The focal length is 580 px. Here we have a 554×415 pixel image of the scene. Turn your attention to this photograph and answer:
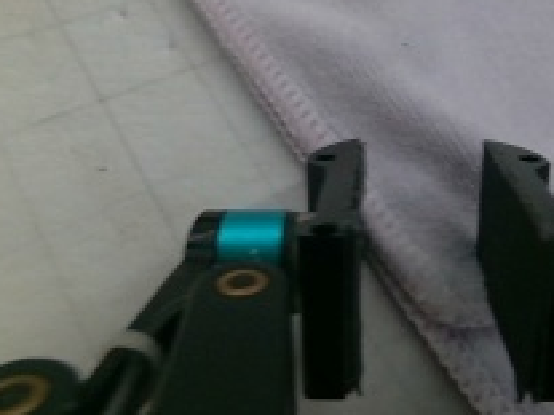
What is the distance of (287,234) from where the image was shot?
81mm

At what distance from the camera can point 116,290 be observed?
10.6cm

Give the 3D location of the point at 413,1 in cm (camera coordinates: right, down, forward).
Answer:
(3.4, -5.2, 14.0)

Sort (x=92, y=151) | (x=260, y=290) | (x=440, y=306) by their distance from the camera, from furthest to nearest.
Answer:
(x=92, y=151) → (x=440, y=306) → (x=260, y=290)

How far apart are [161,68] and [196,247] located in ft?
0.197

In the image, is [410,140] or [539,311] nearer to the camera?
[539,311]

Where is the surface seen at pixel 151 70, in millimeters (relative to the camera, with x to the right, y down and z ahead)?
(-27, -30, 128)

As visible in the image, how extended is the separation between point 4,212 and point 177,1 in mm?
61

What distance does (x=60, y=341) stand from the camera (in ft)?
0.333

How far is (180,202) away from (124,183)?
0.011 meters

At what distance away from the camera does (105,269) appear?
4.22 inches

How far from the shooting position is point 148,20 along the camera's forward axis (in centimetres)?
13.5

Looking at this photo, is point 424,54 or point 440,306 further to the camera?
point 424,54

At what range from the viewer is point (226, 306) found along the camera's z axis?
0.067m

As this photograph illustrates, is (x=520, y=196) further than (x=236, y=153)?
No

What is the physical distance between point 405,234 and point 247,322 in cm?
4.1

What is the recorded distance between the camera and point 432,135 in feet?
0.353

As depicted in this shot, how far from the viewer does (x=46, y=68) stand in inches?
4.99

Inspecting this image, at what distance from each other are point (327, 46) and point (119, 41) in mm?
46

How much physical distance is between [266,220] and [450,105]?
0.053m

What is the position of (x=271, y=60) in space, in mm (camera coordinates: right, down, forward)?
(-1, -33, 129)

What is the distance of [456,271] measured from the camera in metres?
0.094

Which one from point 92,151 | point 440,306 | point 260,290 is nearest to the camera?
point 260,290
